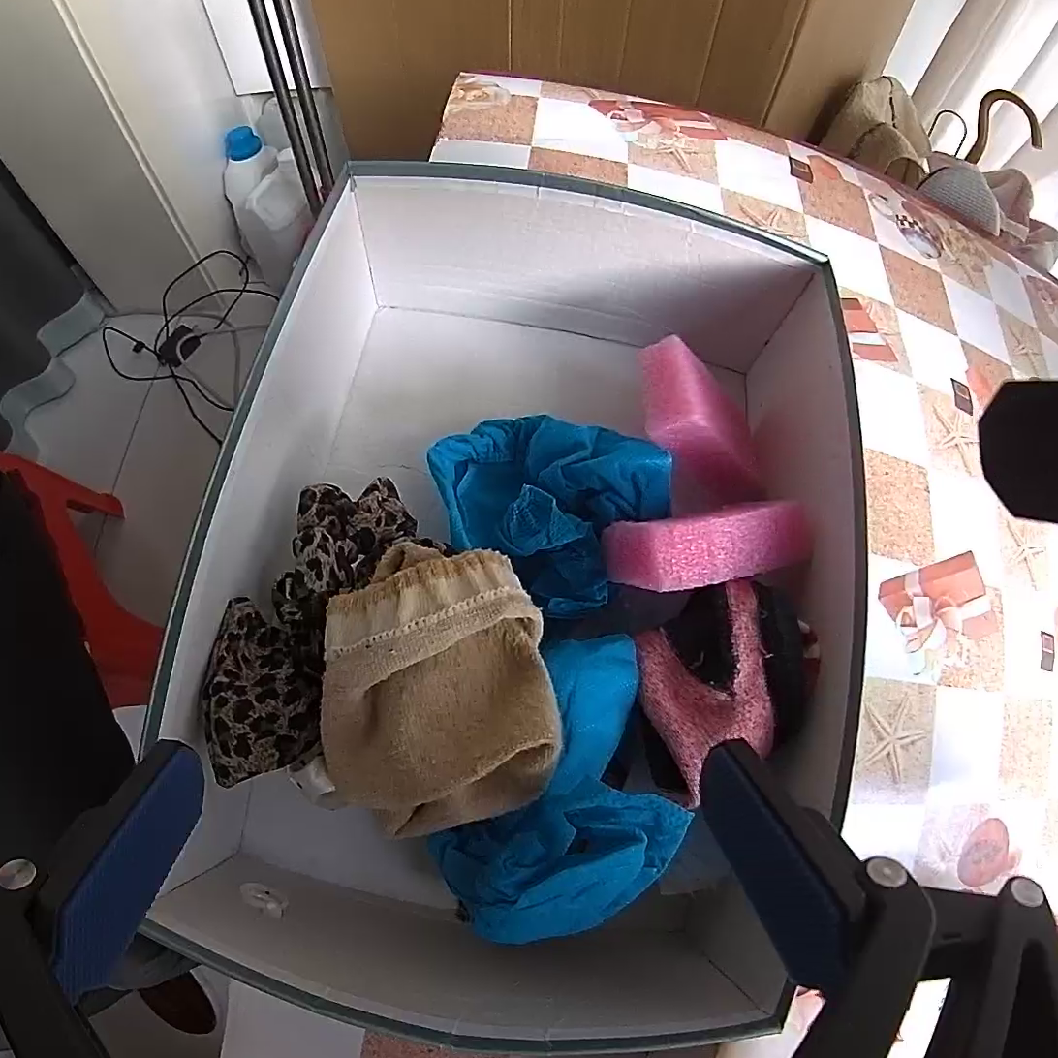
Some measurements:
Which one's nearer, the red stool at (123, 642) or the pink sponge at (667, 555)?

The pink sponge is closest.

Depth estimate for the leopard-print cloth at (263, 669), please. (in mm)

About 184 mm from the camera.

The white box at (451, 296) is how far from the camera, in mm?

Depth: 276 mm.

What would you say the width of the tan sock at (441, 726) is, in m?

0.064 m wide.

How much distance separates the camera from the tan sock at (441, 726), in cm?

Its depth is about 15.6 cm.

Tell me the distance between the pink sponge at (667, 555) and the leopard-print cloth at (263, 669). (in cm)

Straight line: 13.2 cm.

